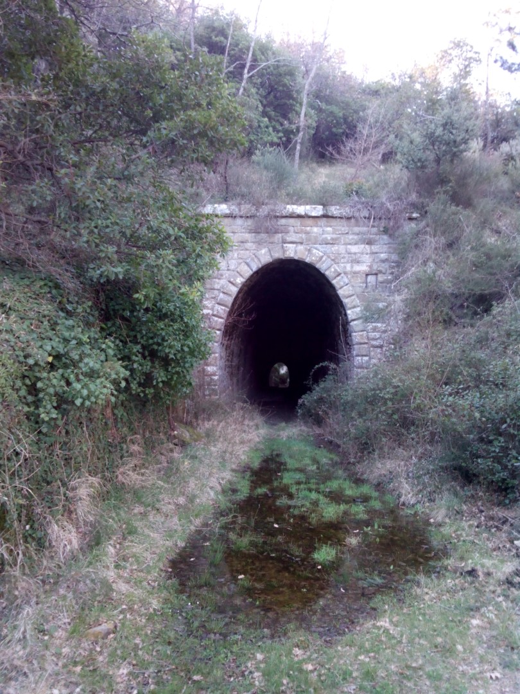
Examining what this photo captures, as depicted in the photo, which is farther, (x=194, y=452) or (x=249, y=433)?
(x=249, y=433)

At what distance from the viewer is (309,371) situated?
20.9 m

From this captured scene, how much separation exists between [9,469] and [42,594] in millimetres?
929

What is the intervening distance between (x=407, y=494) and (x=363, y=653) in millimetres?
3730

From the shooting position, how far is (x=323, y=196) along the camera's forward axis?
1225cm

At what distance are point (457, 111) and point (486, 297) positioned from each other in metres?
4.34

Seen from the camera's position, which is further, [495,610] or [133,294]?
[133,294]

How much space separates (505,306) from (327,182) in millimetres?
6031

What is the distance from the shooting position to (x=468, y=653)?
367 cm

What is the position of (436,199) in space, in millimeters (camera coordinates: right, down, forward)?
(3652, -3042, 11430)

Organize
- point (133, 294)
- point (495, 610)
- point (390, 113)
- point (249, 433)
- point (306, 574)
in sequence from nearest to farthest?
1. point (495, 610)
2. point (306, 574)
3. point (133, 294)
4. point (249, 433)
5. point (390, 113)

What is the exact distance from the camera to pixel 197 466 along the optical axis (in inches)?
311

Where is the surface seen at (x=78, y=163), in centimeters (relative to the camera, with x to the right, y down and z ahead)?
(-185, -187, 564)

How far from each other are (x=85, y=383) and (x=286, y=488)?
4210 mm

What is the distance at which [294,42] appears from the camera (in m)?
23.9

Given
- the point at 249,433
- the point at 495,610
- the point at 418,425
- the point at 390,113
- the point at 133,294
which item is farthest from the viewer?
the point at 390,113

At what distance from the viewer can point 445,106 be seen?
11.7 m

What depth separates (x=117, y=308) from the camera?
254 inches

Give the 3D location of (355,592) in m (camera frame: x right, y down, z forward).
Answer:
(0.82, 2.11, 4.77)

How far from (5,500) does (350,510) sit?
14.3 feet

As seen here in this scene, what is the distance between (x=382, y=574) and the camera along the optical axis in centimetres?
514

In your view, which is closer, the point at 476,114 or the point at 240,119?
the point at 240,119

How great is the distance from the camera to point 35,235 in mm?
5652
